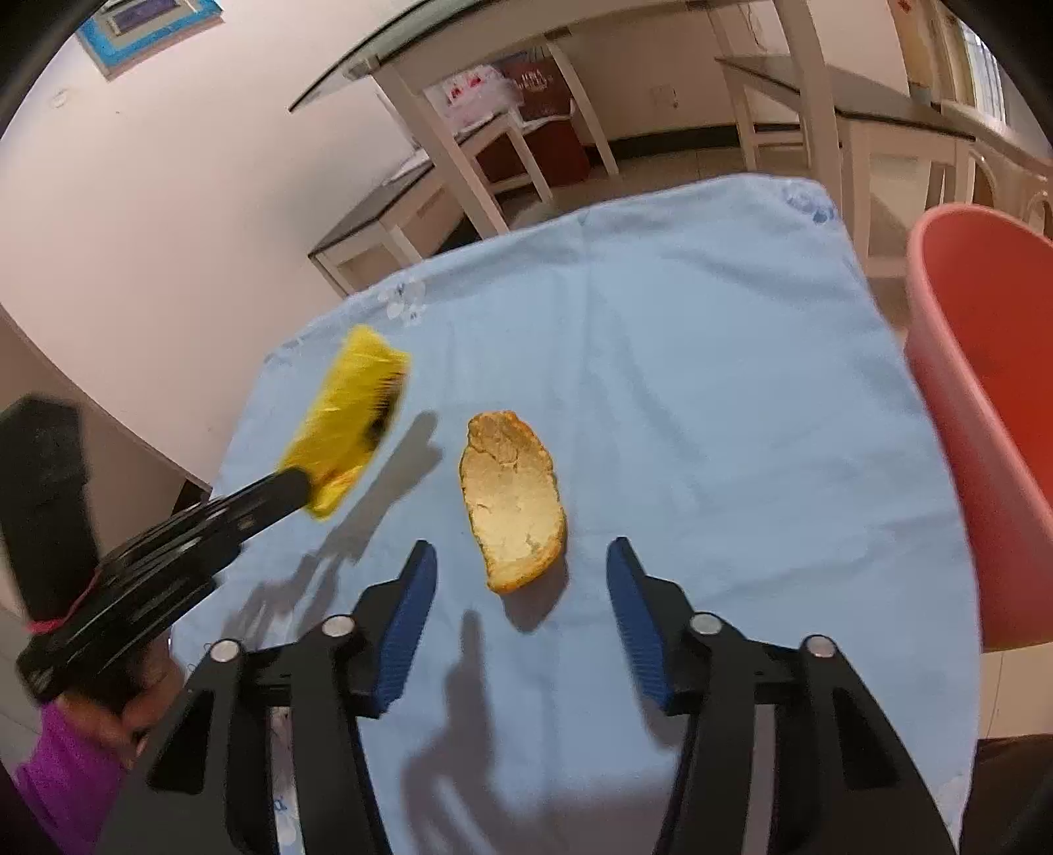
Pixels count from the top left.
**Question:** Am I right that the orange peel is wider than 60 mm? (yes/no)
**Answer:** no

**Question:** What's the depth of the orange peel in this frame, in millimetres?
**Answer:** approximately 152 mm

